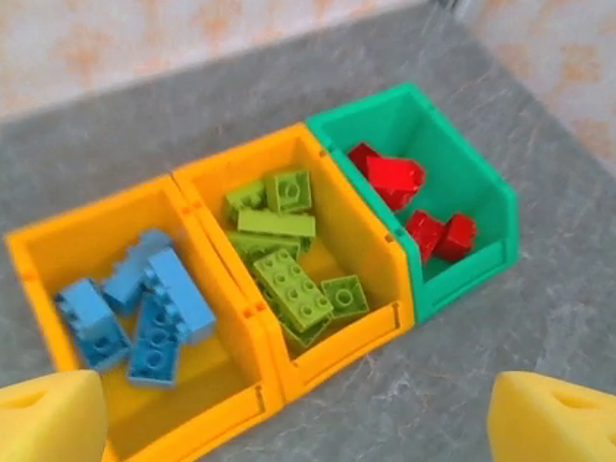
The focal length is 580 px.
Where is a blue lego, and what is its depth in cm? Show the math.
Position in the image: (170, 282)
Endpoints: (152, 255), (203, 337)
Size in the image = √((203 - 152)² + (337 - 255)²) = 97 px
Physical size ≈ 6.8 cm
Depth = focal length · physical size / size in the image = 580 · 6.8 / 97 = 40.7 cm
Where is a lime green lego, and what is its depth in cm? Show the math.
Position in the image: (288, 189)
Endpoints: (286, 173), (291, 211)
Size in the image = √((291 - 286)² + (211 - 173)²) = 38 px
Physical size ≈ 3.2 cm
Depth = focal length · physical size / size in the image = 580 · 3.2 / 38 = 48.8 cm
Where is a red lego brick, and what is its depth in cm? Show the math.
Position in the image: (461, 231)
Endpoints: (448, 259), (468, 217)
Size in the image = √((468 - 448)² + (259 - 217)²) = 47 px
Physical size ≈ 4.2 cm
Depth = focal length · physical size / size in the image = 580 · 4.2 / 47 = 51.8 cm
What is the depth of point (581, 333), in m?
0.50
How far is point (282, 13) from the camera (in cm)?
65.8
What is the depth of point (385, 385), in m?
0.45
